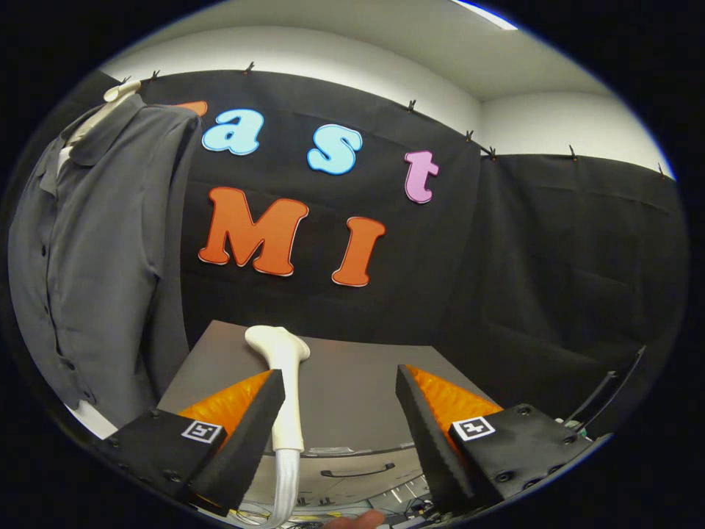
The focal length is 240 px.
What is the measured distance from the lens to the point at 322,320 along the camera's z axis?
1.056 metres

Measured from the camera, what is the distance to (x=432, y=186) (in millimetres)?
1110

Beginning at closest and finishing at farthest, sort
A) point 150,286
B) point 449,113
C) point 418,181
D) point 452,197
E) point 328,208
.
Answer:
1. point 150,286
2. point 328,208
3. point 418,181
4. point 452,197
5. point 449,113

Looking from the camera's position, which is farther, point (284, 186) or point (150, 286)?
point (284, 186)

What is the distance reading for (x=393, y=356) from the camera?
49.5 centimetres

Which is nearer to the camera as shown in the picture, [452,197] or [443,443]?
[443,443]

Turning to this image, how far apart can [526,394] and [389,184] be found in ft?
4.231

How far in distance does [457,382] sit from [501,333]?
0.774 m

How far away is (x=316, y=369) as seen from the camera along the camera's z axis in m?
0.391

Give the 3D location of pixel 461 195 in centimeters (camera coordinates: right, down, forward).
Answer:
(60.5, -44.0, 118.9)

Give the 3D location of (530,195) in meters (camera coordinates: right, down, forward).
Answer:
(0.970, -0.439, 0.991)

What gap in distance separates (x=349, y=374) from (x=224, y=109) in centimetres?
116.4

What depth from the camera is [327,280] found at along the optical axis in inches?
39.96

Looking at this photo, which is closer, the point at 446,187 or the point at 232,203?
the point at 232,203

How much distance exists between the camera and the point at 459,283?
126.2 centimetres

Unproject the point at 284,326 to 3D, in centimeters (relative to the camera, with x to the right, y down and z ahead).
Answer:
(-29.7, 31.1, 99.2)

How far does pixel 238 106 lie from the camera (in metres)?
0.721

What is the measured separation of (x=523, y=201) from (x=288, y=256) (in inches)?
49.11

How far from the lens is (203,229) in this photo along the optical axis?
0.775 metres

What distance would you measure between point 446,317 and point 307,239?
914 mm

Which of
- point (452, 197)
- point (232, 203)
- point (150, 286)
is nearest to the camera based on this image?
point (150, 286)

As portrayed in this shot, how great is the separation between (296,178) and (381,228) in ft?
1.451

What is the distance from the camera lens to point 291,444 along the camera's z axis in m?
0.176
